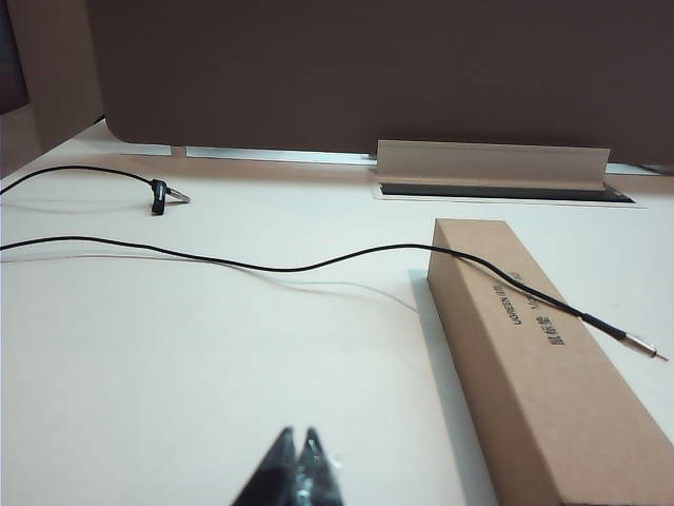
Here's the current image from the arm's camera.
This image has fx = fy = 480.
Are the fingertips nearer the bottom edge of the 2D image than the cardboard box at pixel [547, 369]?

yes

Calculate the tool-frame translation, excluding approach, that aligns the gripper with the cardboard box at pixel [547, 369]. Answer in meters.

right: 0.119 m, down: 0.104 m

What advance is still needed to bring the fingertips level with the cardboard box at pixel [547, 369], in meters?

roughly 0.137 m

